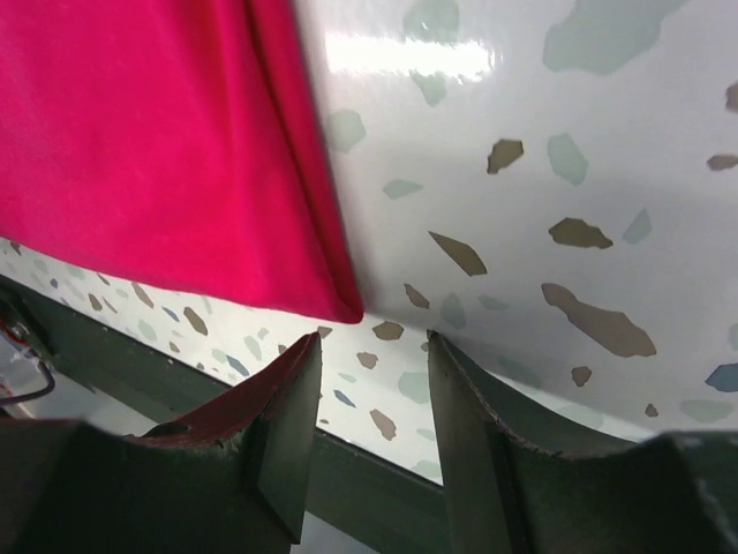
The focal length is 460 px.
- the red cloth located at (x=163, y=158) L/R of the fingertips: left
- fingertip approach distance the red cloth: 45 mm
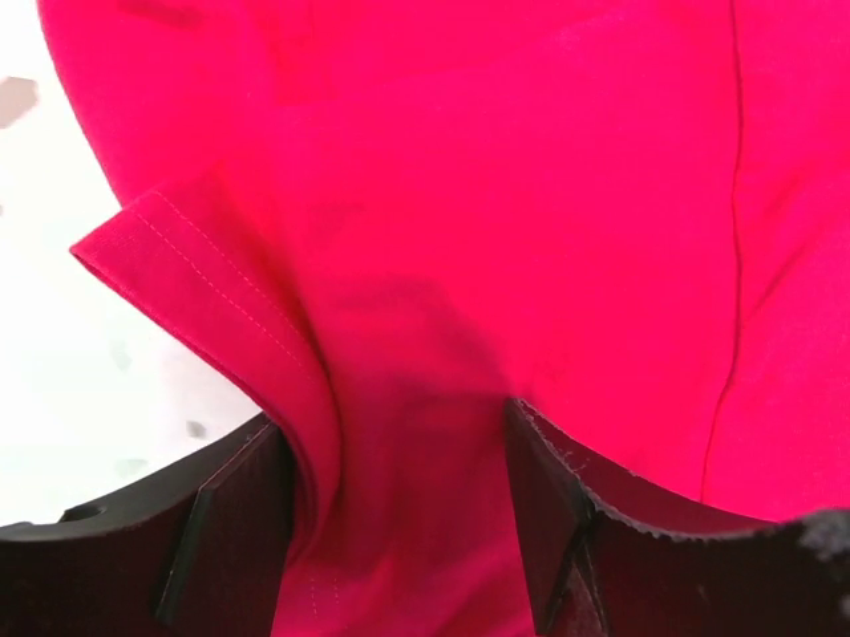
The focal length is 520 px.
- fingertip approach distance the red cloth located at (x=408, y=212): 31 mm
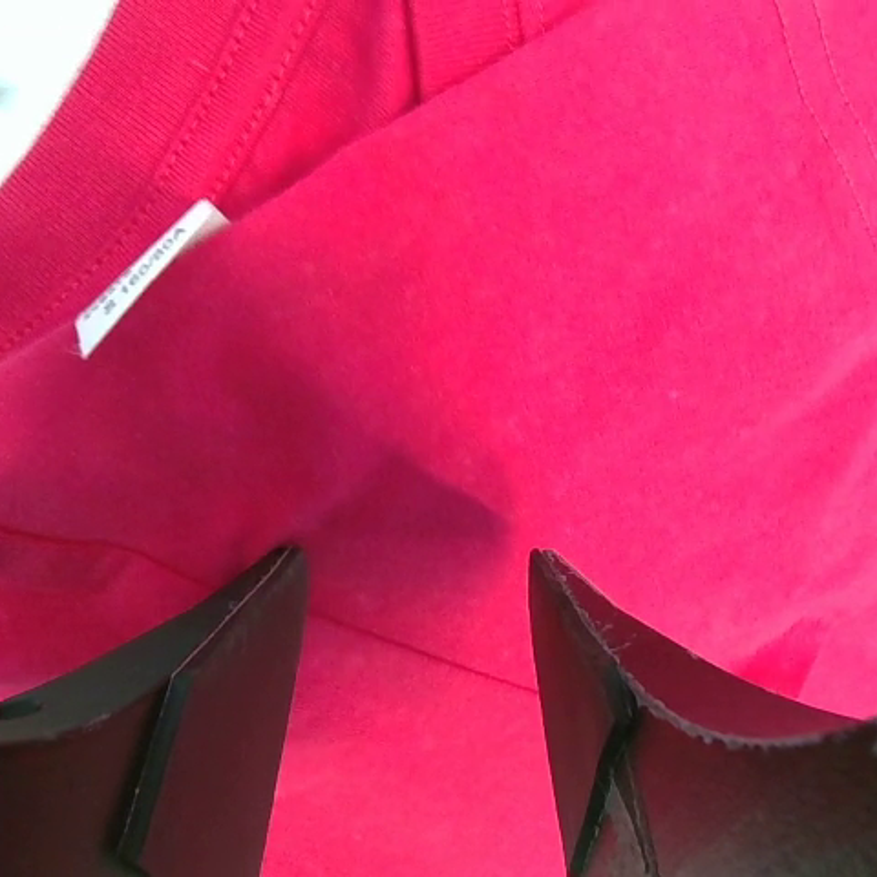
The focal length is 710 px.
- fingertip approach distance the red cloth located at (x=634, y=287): 44 mm
